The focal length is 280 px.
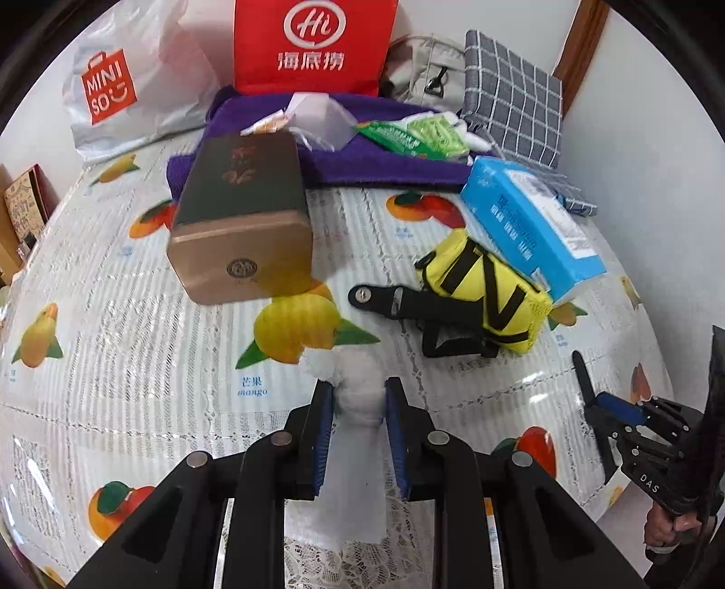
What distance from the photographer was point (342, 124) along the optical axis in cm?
28.4

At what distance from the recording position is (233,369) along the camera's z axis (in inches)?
5.80

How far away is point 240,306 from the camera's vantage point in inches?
6.65

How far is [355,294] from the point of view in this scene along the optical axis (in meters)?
0.186

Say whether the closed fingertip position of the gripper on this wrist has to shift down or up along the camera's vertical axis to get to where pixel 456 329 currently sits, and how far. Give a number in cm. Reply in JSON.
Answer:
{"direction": "up", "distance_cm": 2.6}

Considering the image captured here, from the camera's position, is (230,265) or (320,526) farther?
(230,265)

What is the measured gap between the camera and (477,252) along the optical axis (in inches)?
8.03

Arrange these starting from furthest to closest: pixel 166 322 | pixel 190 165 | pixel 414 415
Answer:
pixel 190 165, pixel 166 322, pixel 414 415

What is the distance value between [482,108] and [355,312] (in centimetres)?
38.8

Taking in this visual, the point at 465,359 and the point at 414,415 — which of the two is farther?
the point at 465,359

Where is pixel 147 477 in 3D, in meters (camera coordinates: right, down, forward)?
(-0.119, 0.092, 0.103)

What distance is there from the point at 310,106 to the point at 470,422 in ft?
1.191

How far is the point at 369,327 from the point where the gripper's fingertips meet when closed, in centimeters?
5.5

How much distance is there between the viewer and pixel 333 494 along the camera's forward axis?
11.6cm

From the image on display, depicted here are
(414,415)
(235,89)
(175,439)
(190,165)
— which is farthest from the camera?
(235,89)

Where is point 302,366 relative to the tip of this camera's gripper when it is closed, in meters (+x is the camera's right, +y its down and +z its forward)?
(-0.032, -0.005, 0.026)

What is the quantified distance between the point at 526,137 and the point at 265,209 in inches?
19.47

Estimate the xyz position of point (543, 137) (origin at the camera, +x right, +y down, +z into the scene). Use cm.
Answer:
(35.2, -33.7, 36.3)

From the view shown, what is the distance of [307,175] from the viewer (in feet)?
0.732

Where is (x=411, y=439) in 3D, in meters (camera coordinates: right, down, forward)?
(0.016, 0.037, 0.075)

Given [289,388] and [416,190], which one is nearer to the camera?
[289,388]

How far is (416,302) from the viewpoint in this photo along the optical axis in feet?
0.584

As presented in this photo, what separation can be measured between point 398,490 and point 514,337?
12.6 centimetres

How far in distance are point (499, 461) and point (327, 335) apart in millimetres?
124

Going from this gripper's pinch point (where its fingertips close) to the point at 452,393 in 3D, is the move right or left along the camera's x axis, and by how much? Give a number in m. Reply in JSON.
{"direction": "right", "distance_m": 0.060}

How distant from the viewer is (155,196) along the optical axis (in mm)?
207

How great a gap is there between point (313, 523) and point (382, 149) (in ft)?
1.169
